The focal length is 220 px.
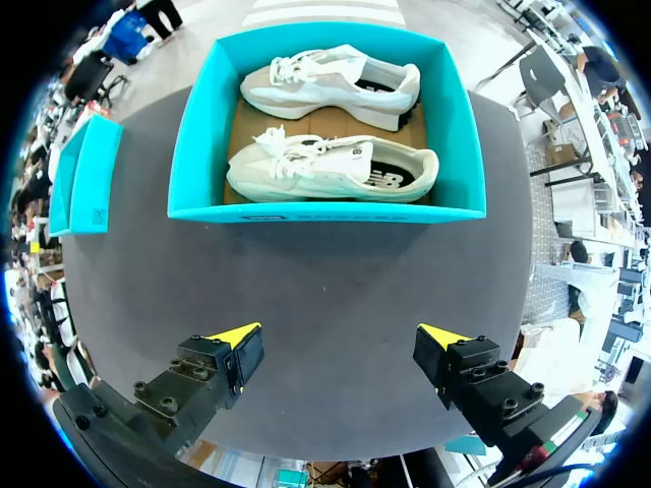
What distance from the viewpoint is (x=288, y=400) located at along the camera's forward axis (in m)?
0.356

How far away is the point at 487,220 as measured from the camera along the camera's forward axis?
352 mm

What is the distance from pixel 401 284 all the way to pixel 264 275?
22.8cm

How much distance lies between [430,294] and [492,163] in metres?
0.314

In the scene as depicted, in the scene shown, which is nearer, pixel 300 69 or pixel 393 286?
pixel 300 69

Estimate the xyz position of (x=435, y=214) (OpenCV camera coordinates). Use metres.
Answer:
(0.101, -0.038, 0.208)

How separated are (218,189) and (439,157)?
36.0cm

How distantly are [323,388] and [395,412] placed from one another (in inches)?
7.25

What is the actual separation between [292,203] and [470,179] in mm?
219

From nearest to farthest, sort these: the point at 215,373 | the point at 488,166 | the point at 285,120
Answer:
the point at 215,373 → the point at 285,120 → the point at 488,166

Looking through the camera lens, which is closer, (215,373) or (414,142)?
(215,373)

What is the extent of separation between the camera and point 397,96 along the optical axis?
233mm

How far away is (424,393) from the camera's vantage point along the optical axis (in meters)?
0.373

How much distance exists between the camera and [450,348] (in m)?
0.074

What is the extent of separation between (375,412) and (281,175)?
48.9cm

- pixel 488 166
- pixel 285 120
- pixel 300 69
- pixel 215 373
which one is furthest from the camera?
pixel 488 166

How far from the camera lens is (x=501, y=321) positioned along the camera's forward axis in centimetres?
37.3

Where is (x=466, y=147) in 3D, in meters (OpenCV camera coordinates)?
(0.167, -0.135, 0.224)

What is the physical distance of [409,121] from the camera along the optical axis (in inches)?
12.86

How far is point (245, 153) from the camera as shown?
25.2 centimetres

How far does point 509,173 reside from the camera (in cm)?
35.0

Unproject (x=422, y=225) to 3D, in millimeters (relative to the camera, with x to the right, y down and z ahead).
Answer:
(141, -42, 345)

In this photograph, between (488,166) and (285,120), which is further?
(488,166)
